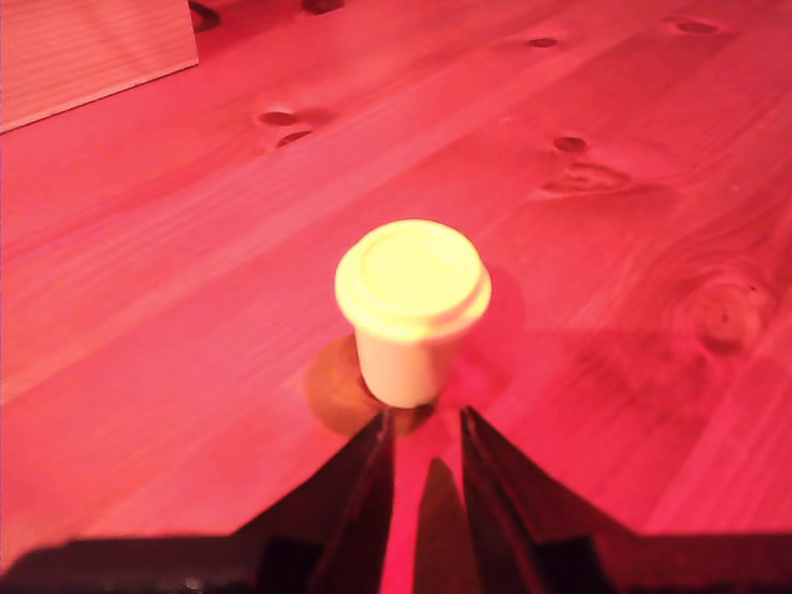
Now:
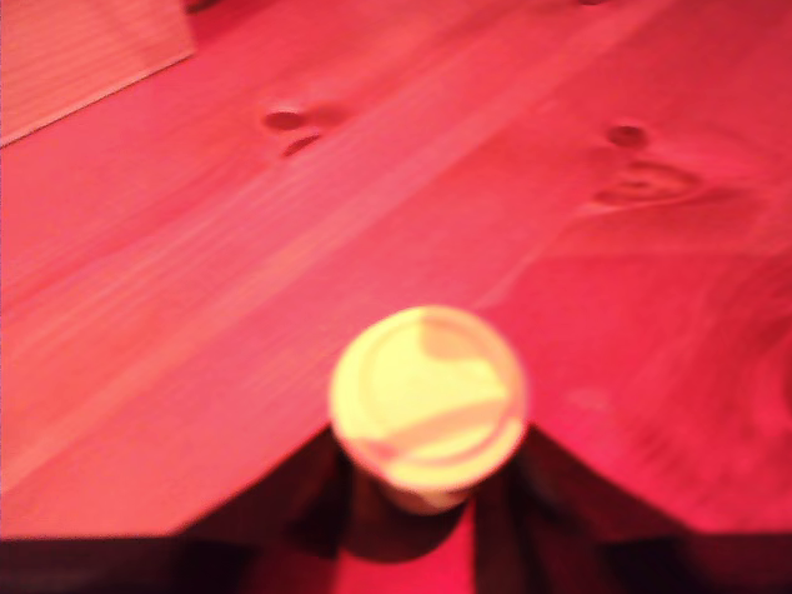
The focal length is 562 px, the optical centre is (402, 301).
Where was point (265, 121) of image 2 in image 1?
[262, 118]
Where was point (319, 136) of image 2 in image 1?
[310, 132]
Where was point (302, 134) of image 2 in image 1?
[295, 129]
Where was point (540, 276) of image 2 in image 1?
[499, 241]
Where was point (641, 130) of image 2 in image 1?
[582, 140]
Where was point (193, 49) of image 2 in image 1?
[195, 60]
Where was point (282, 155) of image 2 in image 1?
[277, 144]
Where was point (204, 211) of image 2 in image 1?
[208, 183]
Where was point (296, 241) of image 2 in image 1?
[291, 208]
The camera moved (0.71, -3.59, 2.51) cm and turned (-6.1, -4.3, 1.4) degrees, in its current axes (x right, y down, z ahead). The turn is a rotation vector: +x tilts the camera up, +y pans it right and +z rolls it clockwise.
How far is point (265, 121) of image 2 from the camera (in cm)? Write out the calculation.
Match in image 1: (262, 118)
Lens distortion: small
Corrected for the turn = (262, 118) rotated by (6.1, 4.3, -1.4) degrees = (296, 56)
Shift in y = 56 - 121 = -65 px
Pixels from centre = 56 - 301 = -245 px
Depth = (focal length * move down - pixels from centre * move ahead) / shift = (562 * (-3.59) - (-245) * 2.51) / (-65) = (-2017.58 - (-614.95)) / (-65) = -1402.63 / (-65) = 21.6 cm
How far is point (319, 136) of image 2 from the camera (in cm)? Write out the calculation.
Match in image 1: (310, 132)
Lens distortion: small
Corrected for the turn = (310, 132) rotated by (6.1, 4.3, -1.4) degrees = (345, 68)
Shift in y = 68 - 136 = -68 px
Pixels from centre = 68 - 301 = -233 px
Depth = (focal length * move down - pixels from centre * move ahead) / shift = (562 * (-3.59) - (-233) * 2.51) / (-68) = (-2017.58 - (-584.83)) / (-68) = -1432.75 / (-68) = 21.1 cm
